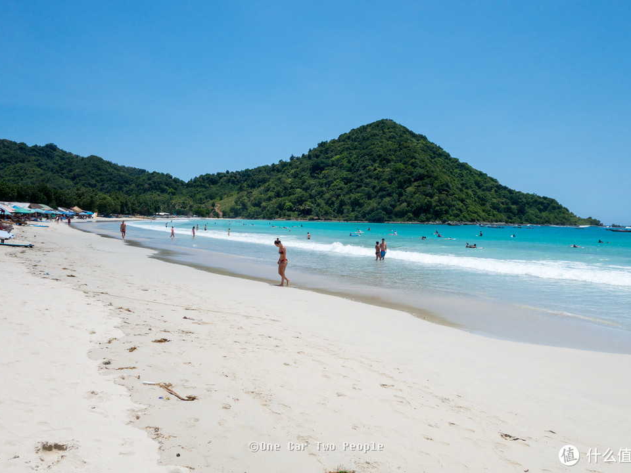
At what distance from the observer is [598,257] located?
2997cm

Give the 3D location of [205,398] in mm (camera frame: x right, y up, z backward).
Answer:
(-1122, -1653, -3878)

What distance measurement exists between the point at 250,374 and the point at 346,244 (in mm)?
37082

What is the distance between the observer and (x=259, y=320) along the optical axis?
7.91m

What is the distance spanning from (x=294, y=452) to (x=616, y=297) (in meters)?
14.9

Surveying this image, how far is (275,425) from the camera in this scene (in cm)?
350

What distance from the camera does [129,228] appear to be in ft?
212

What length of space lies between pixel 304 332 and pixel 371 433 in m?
3.91

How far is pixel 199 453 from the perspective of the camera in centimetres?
295

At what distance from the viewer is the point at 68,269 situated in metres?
12.7

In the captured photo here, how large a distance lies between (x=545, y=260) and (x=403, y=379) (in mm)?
25835

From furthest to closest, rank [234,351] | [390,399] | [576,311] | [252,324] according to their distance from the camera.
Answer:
[576,311]
[252,324]
[234,351]
[390,399]

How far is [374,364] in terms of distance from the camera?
5659mm

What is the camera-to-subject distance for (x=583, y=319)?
987 centimetres

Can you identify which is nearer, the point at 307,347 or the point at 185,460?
the point at 185,460

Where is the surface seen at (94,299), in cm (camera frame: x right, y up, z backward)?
(-466, -134, -805)

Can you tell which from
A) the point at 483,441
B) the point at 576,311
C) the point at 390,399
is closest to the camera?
the point at 483,441

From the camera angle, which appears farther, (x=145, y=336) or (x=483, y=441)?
(x=145, y=336)

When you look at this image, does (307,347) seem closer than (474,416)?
No

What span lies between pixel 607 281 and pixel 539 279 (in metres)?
2.75

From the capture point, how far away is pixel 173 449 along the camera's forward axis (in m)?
2.95

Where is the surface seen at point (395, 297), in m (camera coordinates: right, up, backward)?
(2.56, -1.98, -12.20)

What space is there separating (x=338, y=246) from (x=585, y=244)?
3985 cm
